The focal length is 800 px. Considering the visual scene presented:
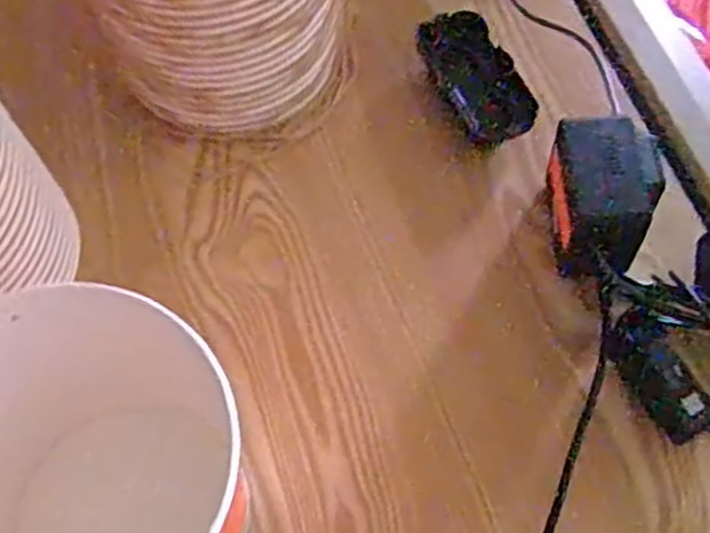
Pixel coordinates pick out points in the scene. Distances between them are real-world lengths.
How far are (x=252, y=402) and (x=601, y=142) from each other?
26.5 centimetres

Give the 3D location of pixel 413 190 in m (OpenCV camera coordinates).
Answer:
(0.041, -0.052, 0.555)

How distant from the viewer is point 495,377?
1.585 ft

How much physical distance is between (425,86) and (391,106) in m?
0.028

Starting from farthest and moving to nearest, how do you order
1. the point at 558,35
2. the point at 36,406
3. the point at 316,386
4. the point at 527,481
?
the point at 558,35
the point at 316,386
the point at 527,481
the point at 36,406

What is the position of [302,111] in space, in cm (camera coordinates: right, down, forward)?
(-3.6, -10.8, 57.8)

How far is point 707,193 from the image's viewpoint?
532 mm

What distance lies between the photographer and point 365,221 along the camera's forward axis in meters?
0.544

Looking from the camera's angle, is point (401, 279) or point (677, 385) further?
point (401, 279)

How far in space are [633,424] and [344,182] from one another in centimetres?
25.0

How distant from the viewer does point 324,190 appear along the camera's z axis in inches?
21.84

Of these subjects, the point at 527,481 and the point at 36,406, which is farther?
the point at 527,481

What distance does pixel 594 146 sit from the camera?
0.487 meters

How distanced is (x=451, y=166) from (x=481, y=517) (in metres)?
0.243

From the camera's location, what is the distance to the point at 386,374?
494 millimetres

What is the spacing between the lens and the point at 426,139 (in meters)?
0.569

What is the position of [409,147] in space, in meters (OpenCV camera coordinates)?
(0.039, -0.082, 0.567)

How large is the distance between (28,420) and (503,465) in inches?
10.03

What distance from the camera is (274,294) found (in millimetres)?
518

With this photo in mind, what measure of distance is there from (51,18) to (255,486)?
36.6 cm

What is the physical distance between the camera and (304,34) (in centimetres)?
53.3

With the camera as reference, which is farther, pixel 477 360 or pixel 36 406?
pixel 477 360

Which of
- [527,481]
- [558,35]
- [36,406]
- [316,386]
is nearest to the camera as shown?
[36,406]
